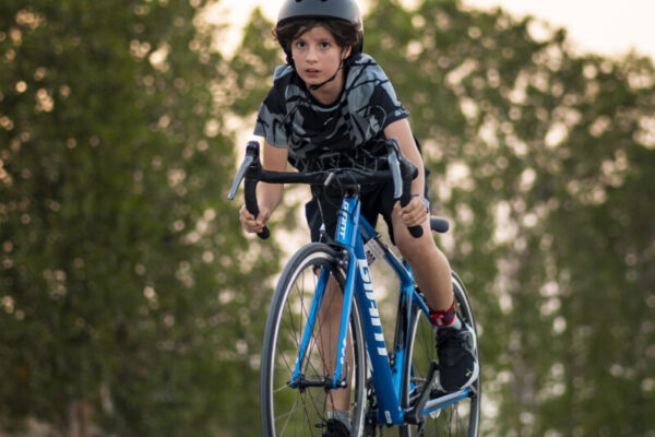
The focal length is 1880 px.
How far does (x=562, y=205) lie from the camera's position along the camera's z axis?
5031cm

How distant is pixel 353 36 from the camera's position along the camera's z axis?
7020 millimetres

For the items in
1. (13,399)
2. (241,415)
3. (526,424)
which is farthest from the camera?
(526,424)

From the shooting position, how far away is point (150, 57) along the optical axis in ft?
114

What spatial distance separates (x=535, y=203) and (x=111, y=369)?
892 inches

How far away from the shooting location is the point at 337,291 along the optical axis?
23.2 feet

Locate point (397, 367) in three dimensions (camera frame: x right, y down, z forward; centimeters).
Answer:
(30, 63, 794)

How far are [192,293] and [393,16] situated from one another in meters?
15.8

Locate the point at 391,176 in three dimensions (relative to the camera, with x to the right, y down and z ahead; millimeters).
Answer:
(229, -151, 6766)

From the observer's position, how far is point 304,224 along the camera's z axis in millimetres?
47344

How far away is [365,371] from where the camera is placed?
7129mm

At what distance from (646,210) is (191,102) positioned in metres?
20.4

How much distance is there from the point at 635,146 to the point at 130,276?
24.1 metres

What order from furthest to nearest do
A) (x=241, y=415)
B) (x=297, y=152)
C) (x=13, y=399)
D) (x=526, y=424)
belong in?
(x=526, y=424) → (x=241, y=415) → (x=13, y=399) → (x=297, y=152)

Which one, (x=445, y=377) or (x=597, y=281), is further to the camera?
(x=597, y=281)

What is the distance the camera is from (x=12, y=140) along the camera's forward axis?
2837 cm

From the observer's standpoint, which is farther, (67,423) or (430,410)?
(67,423)

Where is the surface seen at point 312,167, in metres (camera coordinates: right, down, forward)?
(-0.06, -0.21, 7.69)

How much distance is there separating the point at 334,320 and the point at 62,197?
21780 millimetres

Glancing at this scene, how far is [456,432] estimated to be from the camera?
9320mm

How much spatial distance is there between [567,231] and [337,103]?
4389 cm

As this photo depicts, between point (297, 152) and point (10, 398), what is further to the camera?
point (10, 398)

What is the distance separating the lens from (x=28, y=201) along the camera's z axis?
28.4 metres
